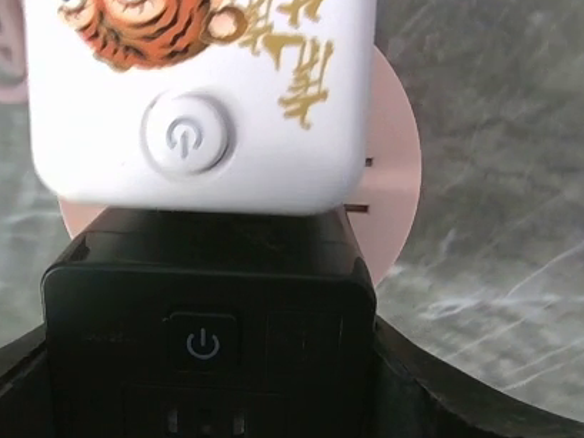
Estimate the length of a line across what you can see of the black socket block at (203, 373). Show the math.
True size ~ 5.8 cm
Edge pixels: (49, 368), (368, 380)
Size in the image = sqrt((368 - 49)**2 + (380 - 368)**2) = 319 px
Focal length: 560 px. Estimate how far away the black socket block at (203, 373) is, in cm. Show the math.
Depth = focal length * true size / size in the image = 560 * 5.8 / 319 = 10.2 cm
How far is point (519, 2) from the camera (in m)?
0.14
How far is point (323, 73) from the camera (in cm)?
8.7
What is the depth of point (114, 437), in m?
0.11
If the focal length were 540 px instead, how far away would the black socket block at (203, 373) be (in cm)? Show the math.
Depth = focal length * true size / size in the image = 540 * 5.8 / 319 = 9.8 cm
